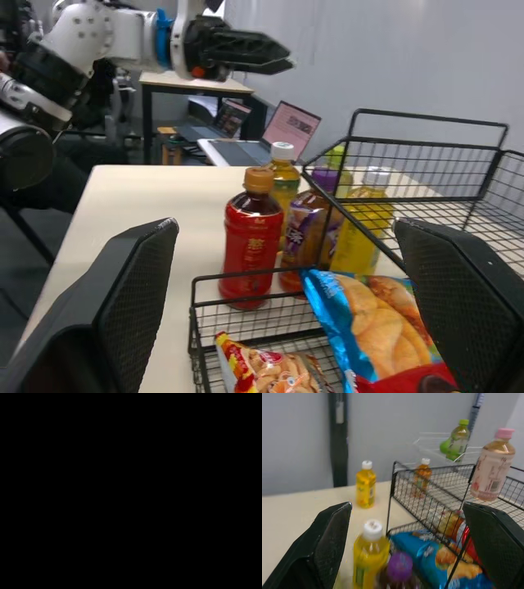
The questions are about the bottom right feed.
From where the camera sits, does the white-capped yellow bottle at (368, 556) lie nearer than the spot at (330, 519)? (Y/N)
N.
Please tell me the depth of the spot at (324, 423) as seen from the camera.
Close to 62.6 cm.
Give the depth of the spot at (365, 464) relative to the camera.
The camera is 48.6 cm from the spot at (365, 464).
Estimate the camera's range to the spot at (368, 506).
54.5 cm from the camera.
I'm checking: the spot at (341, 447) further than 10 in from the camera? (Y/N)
Y.
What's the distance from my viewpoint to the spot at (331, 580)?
Depth: 7.0 cm.
